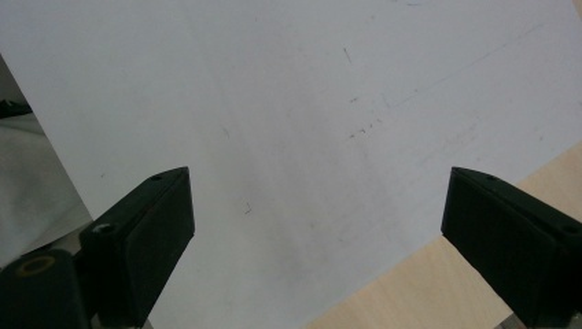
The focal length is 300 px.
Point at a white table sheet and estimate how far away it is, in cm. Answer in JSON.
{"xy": [288, 103], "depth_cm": 24.8}
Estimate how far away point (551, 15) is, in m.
0.31
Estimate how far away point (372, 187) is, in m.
0.26
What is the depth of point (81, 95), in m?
0.22
